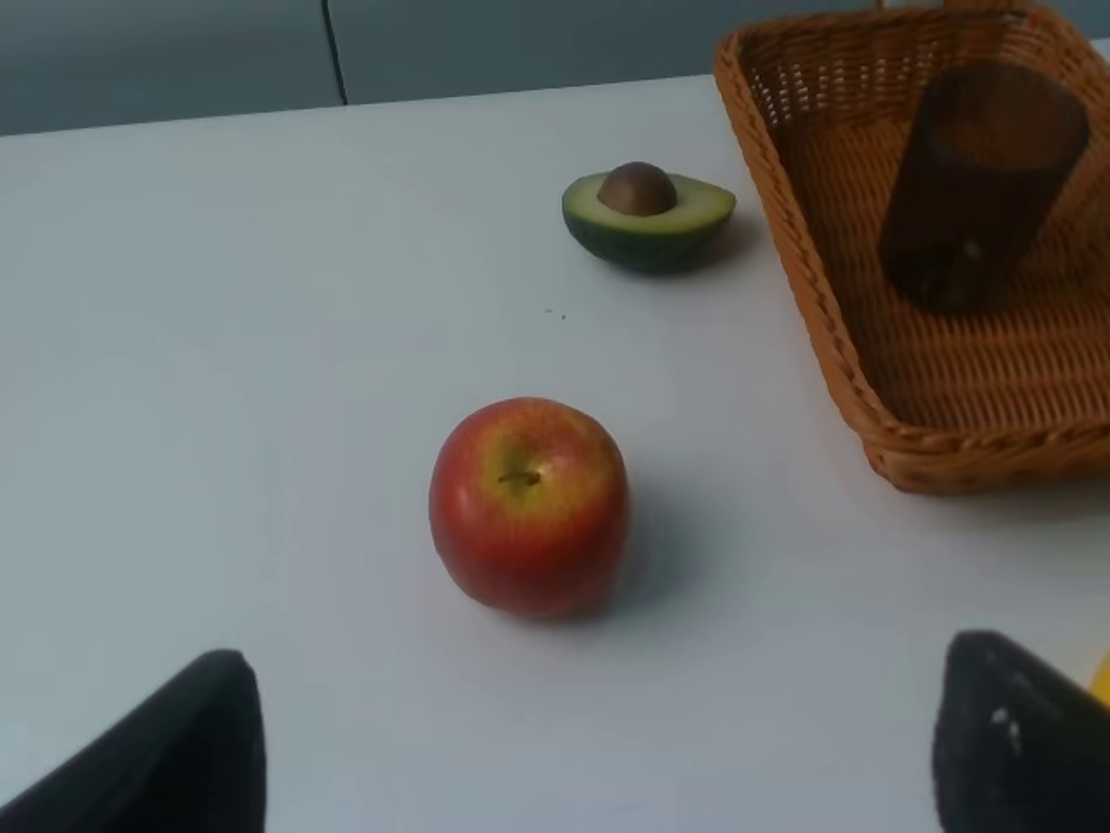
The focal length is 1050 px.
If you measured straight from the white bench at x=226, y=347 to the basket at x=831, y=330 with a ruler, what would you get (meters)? 0.28 m
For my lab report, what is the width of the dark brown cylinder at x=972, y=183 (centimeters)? Somewhere near 7 cm.
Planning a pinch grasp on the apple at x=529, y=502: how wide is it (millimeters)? About 73 mm across.
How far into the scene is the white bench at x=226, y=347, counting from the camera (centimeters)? Looks like 50 cm.
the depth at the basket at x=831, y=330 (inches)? It's about 17 in away.
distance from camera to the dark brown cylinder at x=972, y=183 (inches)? Approximately 17 in.
